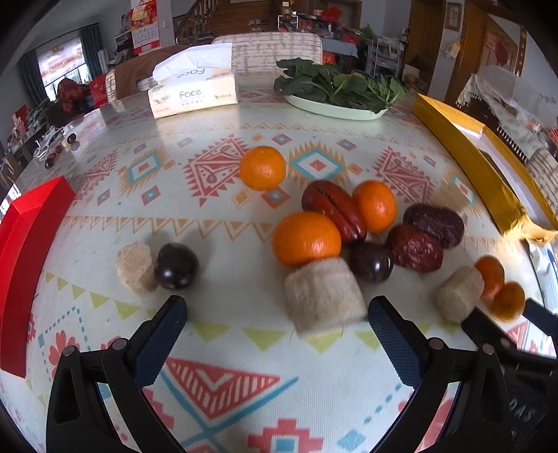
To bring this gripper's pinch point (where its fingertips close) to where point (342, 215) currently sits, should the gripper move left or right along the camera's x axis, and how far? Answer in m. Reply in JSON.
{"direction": "right", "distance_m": 0.037}

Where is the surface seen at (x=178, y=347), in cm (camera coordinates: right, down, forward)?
(-5.6, 6.3, 9.8)

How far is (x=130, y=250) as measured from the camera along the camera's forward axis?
0.112m

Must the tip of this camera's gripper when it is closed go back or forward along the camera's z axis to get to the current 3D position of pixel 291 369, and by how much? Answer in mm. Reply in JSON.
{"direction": "back", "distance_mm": 37}

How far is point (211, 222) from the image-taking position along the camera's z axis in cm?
14.9

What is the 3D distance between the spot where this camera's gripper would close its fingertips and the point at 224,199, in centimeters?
8.0

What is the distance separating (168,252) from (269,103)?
275 mm

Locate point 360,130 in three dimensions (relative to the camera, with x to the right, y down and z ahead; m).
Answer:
(0.105, -0.132, 0.235)

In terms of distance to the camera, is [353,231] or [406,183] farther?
[406,183]

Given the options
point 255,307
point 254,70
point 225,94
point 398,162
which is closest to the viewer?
point 255,307

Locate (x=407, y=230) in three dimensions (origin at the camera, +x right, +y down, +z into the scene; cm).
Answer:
(7.9, -0.2, 11.4)

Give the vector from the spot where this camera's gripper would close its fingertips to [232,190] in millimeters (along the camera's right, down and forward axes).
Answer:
(-36, -70, 36)

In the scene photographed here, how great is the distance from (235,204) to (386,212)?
10.6 centimetres

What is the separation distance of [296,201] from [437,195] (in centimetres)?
12.1

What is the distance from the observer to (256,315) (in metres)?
0.111

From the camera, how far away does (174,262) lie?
0.106 metres

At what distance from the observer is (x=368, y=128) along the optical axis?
0.241 m

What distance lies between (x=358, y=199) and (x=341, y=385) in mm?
108

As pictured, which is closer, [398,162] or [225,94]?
[398,162]

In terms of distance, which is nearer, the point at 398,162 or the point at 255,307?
the point at 255,307

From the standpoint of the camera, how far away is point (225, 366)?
0.309ft

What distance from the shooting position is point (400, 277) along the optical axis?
0.123m

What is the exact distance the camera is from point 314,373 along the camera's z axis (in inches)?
3.64

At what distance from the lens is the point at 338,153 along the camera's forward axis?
200mm

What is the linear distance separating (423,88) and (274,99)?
321.0cm

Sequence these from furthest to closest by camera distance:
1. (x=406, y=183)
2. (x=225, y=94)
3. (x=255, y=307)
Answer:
(x=225, y=94) → (x=406, y=183) → (x=255, y=307)

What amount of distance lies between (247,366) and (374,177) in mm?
182
